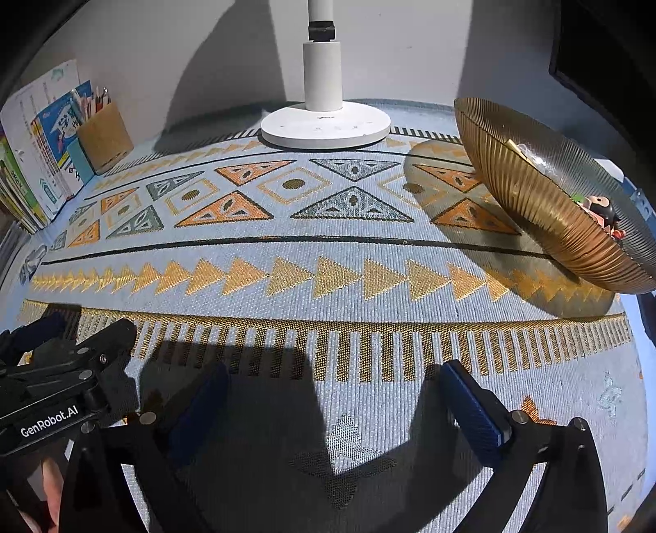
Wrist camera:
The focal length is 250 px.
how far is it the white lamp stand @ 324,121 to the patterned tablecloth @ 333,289 About 0.216 meters.
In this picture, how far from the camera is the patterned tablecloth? About 0.137 meters.
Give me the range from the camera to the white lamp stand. About 0.239 meters.
